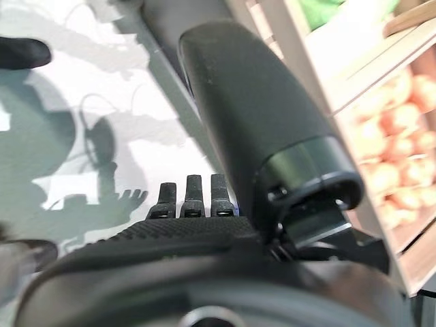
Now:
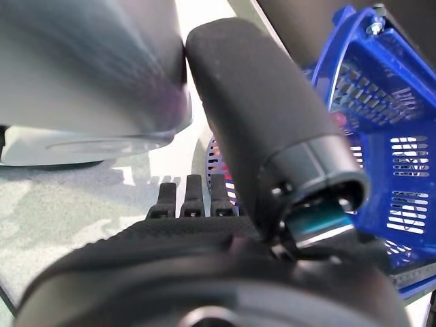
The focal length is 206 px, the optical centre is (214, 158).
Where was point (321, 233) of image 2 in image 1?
moved
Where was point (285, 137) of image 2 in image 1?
moved
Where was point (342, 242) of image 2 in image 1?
on the gripper
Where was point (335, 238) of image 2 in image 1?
moved
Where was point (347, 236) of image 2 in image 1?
on the gripper
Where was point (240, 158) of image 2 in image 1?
on the gripper
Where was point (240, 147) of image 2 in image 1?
on the gripper
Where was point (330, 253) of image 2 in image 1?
on the gripper
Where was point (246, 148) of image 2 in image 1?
on the gripper
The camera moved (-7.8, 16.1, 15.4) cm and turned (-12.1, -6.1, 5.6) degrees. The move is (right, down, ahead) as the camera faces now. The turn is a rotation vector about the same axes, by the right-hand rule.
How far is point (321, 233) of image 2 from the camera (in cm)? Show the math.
Same point in image 1: it moved, so can't triangulate
Estimated depth ≈ 5.3 cm
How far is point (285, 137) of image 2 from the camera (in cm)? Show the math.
Same point in image 1: it moved, so can't triangulate
Estimated depth ≈ 5.4 cm
